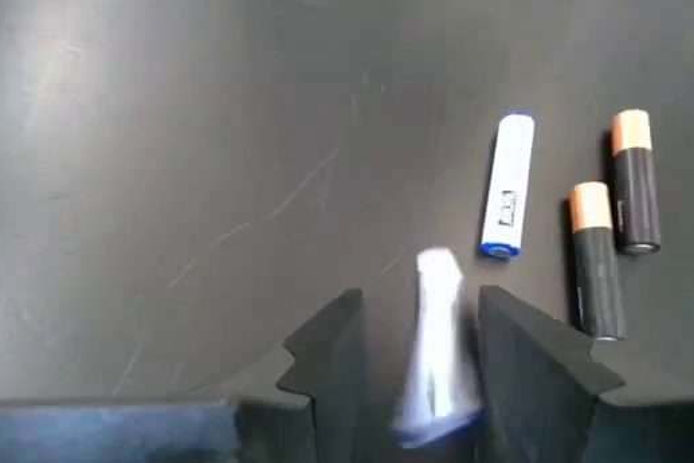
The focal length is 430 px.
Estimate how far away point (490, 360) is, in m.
0.094
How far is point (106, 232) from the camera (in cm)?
12.8
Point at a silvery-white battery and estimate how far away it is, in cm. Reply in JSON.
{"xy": [508, 185], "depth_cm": 12.6}
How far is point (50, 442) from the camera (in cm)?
3.8
